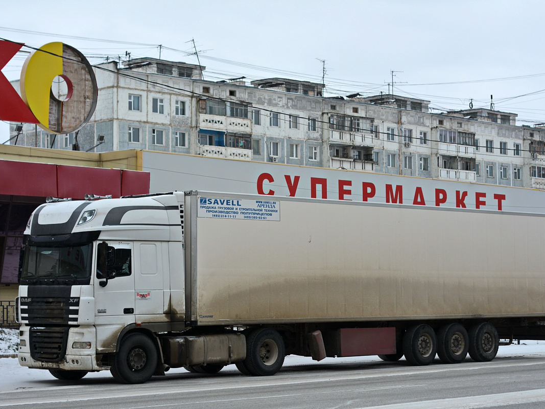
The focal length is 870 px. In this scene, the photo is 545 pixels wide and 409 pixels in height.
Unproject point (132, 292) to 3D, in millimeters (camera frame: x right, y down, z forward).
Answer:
(-2744, 1721, 16939)

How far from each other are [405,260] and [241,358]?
5116 mm

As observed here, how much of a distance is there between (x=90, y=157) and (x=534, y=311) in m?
15.4

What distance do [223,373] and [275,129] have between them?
51885mm

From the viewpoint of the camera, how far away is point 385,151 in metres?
77.8

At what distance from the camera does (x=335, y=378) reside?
17.6 m

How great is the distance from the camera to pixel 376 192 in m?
37.7

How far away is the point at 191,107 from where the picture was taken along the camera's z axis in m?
66.1

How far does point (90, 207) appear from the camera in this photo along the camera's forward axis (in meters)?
17.0

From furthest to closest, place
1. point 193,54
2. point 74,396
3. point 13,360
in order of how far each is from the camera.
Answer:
point 193,54, point 13,360, point 74,396

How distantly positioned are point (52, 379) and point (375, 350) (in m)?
7.40

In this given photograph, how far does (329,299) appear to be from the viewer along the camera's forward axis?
63.9 feet

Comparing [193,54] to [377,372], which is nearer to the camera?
[377,372]

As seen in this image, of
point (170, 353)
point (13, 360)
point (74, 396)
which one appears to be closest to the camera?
point (74, 396)

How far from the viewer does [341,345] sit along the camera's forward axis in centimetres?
1979

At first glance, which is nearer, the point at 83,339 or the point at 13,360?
the point at 83,339

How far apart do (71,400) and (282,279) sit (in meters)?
6.27

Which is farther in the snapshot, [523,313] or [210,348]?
[523,313]

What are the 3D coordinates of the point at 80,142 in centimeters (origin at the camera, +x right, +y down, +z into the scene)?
(-1395, -451, 6303)

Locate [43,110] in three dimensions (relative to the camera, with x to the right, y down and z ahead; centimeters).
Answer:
(-776, -317, 2936)

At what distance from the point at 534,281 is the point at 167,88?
44.7m

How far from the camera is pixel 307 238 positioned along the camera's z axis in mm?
19230

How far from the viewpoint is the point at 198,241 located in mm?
17588
